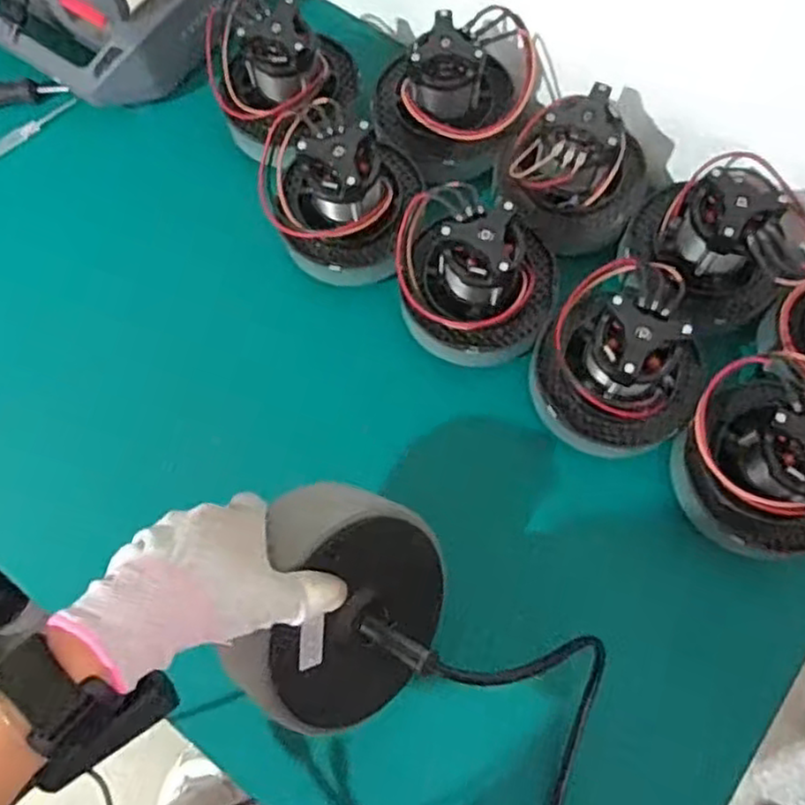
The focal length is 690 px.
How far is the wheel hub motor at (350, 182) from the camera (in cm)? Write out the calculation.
Opposite edges: (333, 102), (333, 286)
True span: about 15.1 cm
Span in the image = 286 - 102 = 184 px
Distance = focal length * true span / span in the image = 690 * 15.1 / 184 = 56.6 cm
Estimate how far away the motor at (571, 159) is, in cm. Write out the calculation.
Opposite edges: (538, 110), (609, 246)
True span: about 12.6 cm
Span in the image = sqrt((609 - 538)^2 + (246 - 110)^2) = 153 px
Distance = focal length * true span / span in the image = 690 * 12.6 / 153 = 56.8 cm
